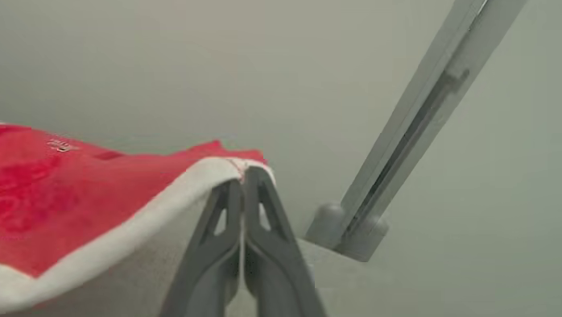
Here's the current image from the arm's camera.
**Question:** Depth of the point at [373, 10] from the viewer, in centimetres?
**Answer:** approx. 48.5 cm

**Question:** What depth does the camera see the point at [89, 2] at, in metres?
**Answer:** approx. 0.528 m

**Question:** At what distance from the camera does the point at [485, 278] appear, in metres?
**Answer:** approx. 0.641 m

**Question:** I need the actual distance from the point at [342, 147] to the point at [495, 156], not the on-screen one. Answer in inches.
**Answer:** approx. 7.6 in

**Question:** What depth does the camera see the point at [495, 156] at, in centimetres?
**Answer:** approx. 54.5 cm

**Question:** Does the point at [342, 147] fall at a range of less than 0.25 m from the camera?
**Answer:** no

